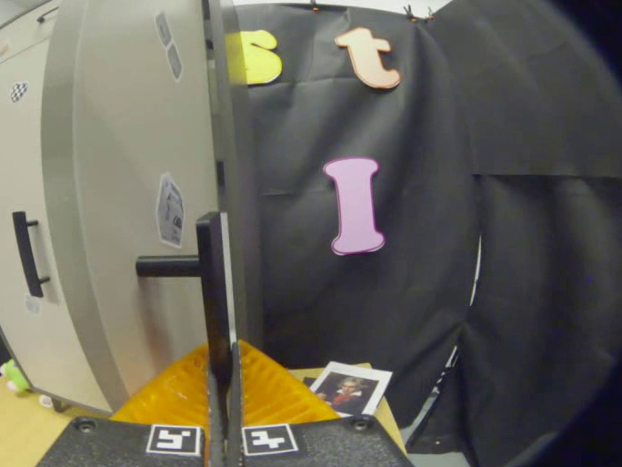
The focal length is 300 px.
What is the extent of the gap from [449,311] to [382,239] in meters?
0.453

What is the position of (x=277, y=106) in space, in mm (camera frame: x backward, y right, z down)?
(-792, -75, -421)

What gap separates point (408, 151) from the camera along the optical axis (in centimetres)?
88.0

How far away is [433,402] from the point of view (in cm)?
116.5

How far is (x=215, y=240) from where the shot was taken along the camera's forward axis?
105 mm

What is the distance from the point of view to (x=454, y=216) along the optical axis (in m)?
0.927

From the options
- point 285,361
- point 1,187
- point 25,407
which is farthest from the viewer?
point 285,361

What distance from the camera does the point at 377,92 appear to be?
0.838 metres

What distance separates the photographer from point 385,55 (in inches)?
32.45

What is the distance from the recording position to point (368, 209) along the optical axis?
2.864 ft

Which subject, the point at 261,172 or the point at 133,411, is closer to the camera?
the point at 133,411

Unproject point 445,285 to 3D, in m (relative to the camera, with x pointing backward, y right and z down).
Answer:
(-0.974, 0.499, 0.202)

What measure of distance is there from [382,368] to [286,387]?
1.110 metres

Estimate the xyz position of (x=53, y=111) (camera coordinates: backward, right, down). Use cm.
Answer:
(-6.7, -9.0, -5.4)

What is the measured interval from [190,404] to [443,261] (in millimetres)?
1014

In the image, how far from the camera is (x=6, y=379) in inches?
16.83

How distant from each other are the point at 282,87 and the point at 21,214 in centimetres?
78.0

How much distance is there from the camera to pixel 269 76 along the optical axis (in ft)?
2.506

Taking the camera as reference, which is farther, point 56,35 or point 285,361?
point 285,361

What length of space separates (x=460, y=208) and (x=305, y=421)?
100.9 cm

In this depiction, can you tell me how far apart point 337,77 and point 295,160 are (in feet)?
1.142

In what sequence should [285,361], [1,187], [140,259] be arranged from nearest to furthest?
[140,259] → [1,187] → [285,361]
